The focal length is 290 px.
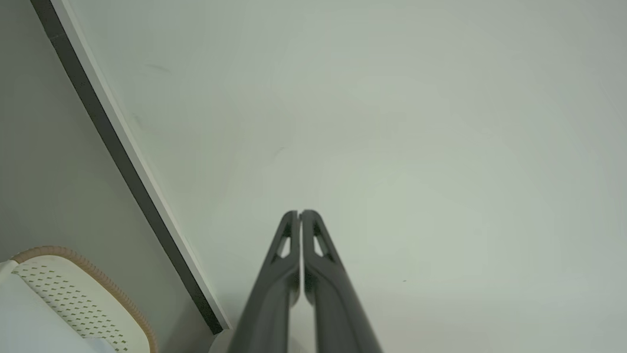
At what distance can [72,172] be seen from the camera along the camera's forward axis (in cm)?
51.0

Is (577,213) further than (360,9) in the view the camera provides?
Yes

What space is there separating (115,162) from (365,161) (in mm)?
553

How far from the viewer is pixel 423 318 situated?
2.552 ft

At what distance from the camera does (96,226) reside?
53.7 centimetres

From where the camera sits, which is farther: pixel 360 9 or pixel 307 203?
pixel 307 203

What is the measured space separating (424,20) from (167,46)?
1.474 ft

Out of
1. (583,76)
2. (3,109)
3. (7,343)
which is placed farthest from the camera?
(583,76)

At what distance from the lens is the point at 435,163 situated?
0.594m

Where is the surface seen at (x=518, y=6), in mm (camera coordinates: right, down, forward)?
(325, -269, 477)

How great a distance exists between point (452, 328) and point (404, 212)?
41.8 centimetres

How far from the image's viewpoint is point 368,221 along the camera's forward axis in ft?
2.155

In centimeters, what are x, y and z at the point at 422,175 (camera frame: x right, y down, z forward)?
(22.3, -0.2, 60.6)

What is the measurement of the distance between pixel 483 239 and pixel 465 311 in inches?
9.31

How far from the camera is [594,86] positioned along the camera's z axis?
0.517 meters

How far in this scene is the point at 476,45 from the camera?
0.504 metres

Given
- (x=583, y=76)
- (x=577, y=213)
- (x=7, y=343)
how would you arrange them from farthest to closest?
(x=577, y=213) → (x=583, y=76) → (x=7, y=343)

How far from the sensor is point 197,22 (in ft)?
1.644

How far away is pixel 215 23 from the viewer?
501mm

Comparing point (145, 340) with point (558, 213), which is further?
point (558, 213)

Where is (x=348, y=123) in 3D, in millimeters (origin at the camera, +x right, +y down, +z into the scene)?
(66, -101, 567)

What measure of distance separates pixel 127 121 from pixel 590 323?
1257 millimetres

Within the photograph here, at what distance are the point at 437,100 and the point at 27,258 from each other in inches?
25.48
